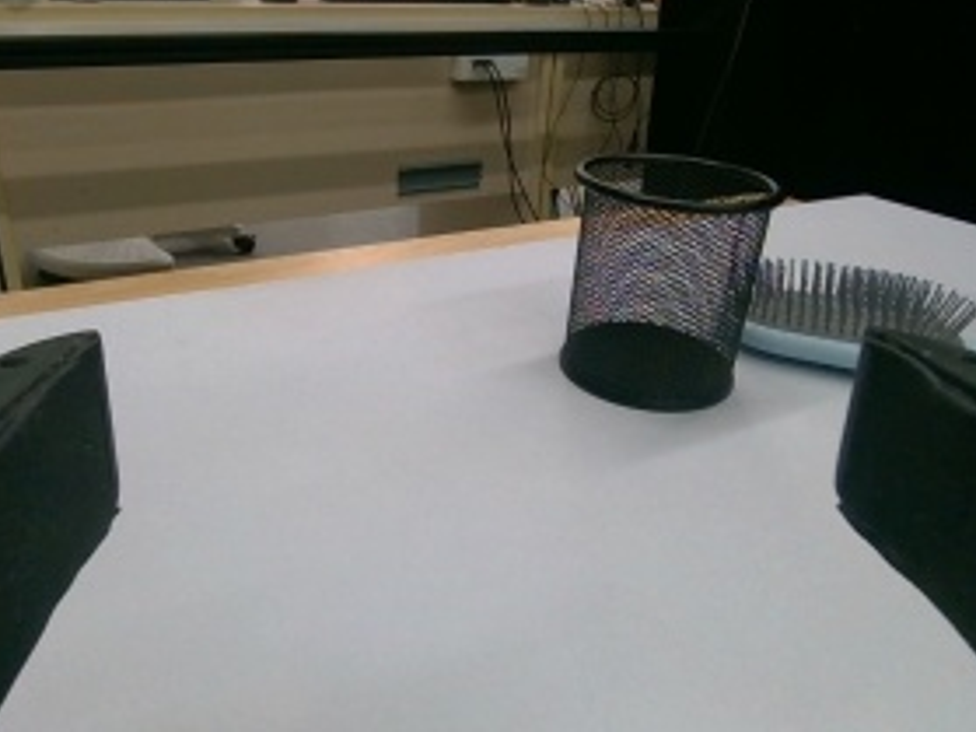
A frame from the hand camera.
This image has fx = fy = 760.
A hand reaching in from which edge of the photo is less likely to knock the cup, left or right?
Left
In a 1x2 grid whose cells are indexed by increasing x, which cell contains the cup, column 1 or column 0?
Column 1
